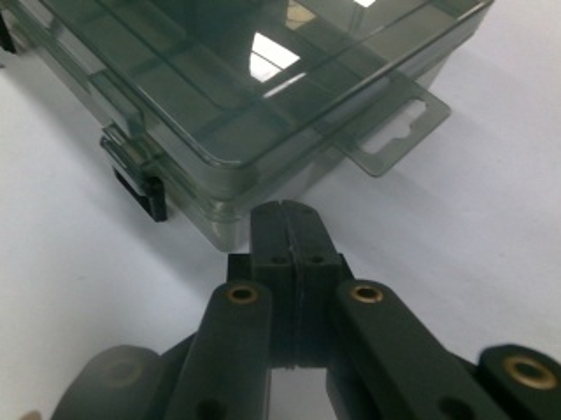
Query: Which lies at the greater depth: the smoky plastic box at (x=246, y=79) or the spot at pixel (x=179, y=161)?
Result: smoky plastic box at (x=246, y=79)
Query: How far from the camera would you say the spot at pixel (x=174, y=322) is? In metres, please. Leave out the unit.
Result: 0.123
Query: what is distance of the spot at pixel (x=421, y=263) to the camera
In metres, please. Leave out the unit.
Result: 0.143
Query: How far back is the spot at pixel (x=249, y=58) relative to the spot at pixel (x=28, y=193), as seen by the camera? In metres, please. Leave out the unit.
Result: 0.042
